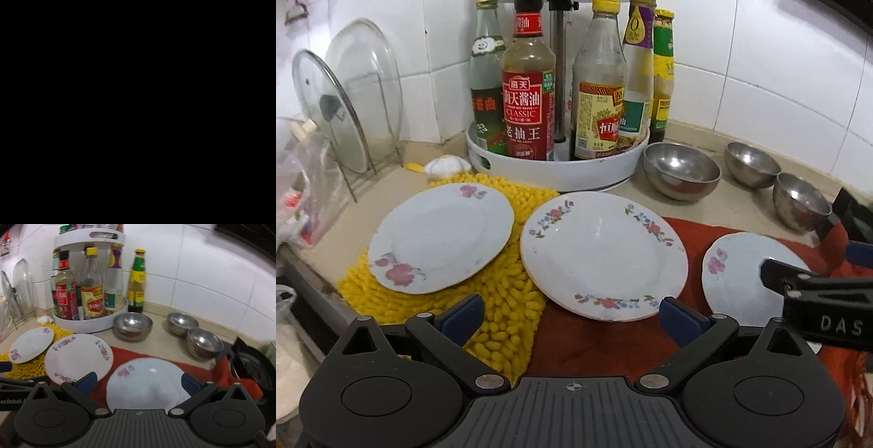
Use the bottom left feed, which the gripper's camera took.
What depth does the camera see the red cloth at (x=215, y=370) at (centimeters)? Approx. 28.1 cm
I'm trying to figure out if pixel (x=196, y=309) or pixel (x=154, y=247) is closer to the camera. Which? Pixel (x=154, y=247)
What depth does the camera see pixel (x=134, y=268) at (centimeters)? Approx. 41.1 cm
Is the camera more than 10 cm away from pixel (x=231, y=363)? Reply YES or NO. YES
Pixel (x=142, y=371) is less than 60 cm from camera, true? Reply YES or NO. YES
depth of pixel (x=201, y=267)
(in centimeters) Approx. 38.1 cm
